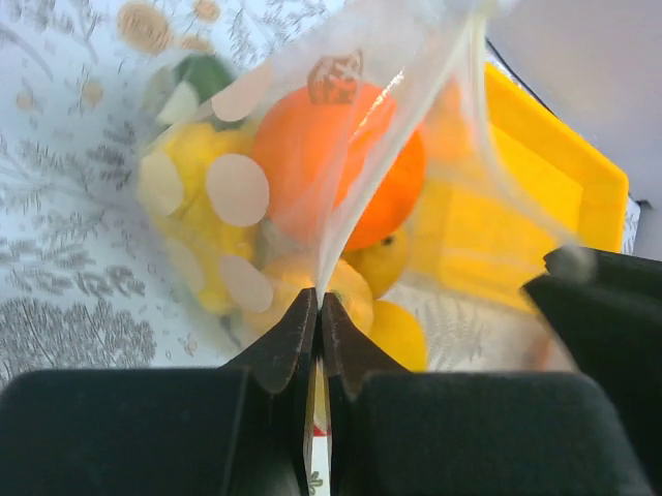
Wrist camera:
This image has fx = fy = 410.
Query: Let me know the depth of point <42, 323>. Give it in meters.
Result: Approximately 0.276 m.
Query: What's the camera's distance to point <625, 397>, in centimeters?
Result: Point <625, 397> sits about 13.8 cm away.
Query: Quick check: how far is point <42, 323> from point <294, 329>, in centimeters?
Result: It comes to 25.6 cm.
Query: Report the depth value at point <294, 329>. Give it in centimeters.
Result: Around 10.3 cm.
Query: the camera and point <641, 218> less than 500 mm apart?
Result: No
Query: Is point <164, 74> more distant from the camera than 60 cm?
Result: No
